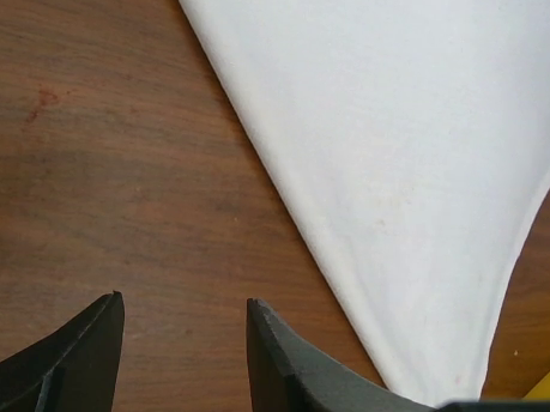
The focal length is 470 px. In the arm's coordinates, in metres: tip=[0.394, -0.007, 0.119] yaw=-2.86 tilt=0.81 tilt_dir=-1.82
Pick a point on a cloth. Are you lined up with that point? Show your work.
Cloth: at (402, 76)
Going straight down, the gripper lands at: (94, 245)
Offset right in the image ≈ 0.218 m
Offset up in the image ≈ 0.101 m
Image right, in the arm's axes = (cos(yaw), sin(yaw)) = (cos(-2.86), sin(-2.86)) = (-0.961, -0.278)
Image up, in the arm's axes = (-sin(yaw), cos(yaw)) = (0.278, -0.961)
Move = offset right × image right + offset up × image up = 0.218 × (-0.961, -0.278) + 0.101 × (0.278, -0.961) = (-0.181, -0.158) m
Goal = tip + move = (0.394, -0.007) + (-0.181, -0.158) = (0.213, -0.165) m
Distance to move = √((-0.181)² + (-0.158)²) = 0.240 m
Lined up (within 0.02 m)? 0.240 ≥ 0.02, so no
